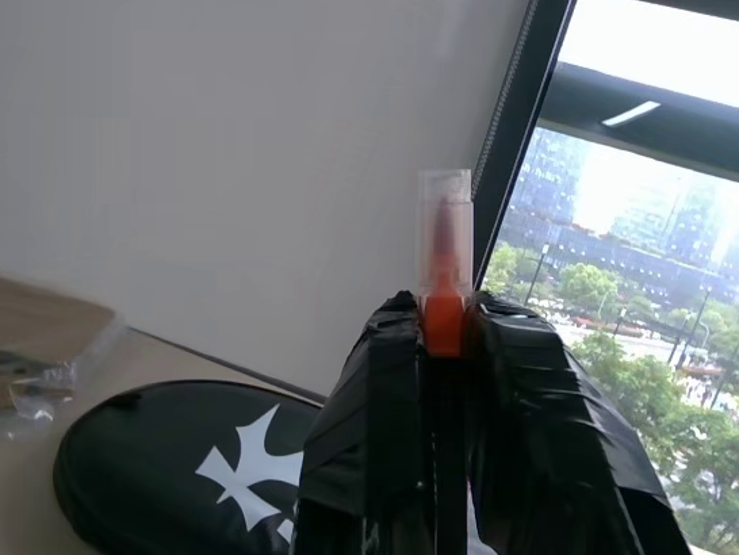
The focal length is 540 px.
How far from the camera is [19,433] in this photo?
36.2 cm

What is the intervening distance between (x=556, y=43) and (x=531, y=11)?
1.55 inches

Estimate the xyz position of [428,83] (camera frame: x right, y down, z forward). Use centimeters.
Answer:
(6.6, -21.6, 58.7)

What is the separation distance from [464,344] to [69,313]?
1.540ft

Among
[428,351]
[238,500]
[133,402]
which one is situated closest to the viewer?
[428,351]

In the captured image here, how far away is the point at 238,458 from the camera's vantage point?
342mm

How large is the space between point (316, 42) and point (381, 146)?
13.4 centimetres

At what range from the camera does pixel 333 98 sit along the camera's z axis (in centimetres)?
61.5

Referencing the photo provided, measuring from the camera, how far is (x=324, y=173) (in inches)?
25.06

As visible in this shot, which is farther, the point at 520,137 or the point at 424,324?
the point at 520,137

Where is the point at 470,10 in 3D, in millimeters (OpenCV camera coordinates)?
(106, -280, 547)

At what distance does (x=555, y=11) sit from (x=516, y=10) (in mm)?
63

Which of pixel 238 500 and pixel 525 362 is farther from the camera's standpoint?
pixel 238 500

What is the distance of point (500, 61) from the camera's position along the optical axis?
0.560m

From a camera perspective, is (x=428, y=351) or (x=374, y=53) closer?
(x=428, y=351)

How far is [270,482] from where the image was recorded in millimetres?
323

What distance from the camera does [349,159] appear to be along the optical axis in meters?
0.628

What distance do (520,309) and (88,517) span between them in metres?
0.301

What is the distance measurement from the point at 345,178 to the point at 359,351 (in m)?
0.571

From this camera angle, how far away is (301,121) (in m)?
0.627

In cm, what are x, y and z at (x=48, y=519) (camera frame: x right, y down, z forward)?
(-17.9, 13.5, 30.1)

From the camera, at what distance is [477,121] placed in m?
0.585

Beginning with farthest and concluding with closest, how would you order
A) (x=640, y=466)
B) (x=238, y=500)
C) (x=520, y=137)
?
(x=520, y=137) → (x=238, y=500) → (x=640, y=466)
